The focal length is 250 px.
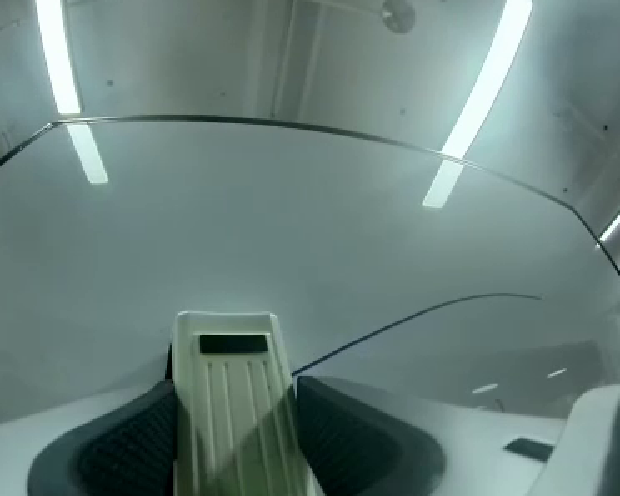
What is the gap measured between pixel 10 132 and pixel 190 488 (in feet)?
10.508

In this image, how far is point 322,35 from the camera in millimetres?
1658

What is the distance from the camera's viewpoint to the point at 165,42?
140.5cm

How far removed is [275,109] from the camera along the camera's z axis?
6.332 ft

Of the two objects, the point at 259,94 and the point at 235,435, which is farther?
the point at 259,94

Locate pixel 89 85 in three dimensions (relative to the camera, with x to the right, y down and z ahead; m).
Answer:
(-1.709, -1.446, 1.362)

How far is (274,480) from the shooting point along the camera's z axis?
76mm

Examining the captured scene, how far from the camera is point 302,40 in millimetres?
1605

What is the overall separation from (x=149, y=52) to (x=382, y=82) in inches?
76.40

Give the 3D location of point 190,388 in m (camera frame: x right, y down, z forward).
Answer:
(-0.044, 0.057, 0.083)

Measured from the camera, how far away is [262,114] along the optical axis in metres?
1.934

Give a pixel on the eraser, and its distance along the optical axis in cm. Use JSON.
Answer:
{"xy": [237, 448], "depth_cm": 7.7}

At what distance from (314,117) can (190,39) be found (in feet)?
3.934

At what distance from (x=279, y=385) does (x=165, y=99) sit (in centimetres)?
239.2

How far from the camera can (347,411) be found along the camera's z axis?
0.071 m

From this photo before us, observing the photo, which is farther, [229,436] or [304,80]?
[304,80]

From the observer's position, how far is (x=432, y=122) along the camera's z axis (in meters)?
2.433
